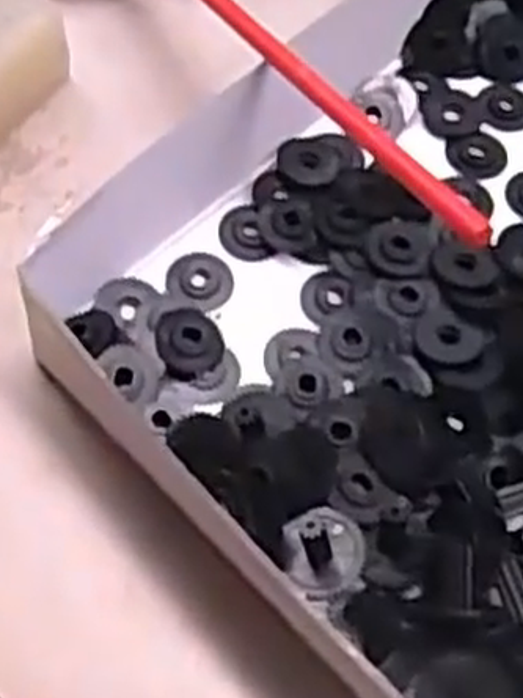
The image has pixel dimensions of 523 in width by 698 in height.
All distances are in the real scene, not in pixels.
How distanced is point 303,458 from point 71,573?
58mm

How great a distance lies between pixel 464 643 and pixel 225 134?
0.438ft

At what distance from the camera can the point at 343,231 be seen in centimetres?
29.0

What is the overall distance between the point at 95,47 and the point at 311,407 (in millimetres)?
133

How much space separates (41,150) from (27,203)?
2.1 centimetres

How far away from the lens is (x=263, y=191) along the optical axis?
298 millimetres

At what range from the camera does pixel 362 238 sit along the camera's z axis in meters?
0.289

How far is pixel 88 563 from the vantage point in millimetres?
256

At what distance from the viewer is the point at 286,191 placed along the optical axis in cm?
29.8

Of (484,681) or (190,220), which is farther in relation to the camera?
(190,220)

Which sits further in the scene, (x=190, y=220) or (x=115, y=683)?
(x=190, y=220)

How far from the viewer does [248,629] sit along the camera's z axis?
25.0cm

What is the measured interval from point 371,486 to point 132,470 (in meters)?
0.056

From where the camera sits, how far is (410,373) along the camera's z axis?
0.273 meters

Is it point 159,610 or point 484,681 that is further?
point 159,610

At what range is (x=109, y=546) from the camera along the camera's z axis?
25.8cm

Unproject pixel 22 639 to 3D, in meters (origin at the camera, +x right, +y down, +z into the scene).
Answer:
(-0.052, 0.062, 0.247)

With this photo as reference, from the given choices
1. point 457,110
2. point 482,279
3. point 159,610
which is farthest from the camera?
point 457,110

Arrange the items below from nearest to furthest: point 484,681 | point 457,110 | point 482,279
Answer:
1. point 484,681
2. point 482,279
3. point 457,110

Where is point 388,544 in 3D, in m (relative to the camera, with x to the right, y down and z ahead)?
(0.027, 0.042, 0.250)

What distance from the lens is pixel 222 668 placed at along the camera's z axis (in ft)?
0.811

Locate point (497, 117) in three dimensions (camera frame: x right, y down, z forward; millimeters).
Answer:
(68, -67, 316)
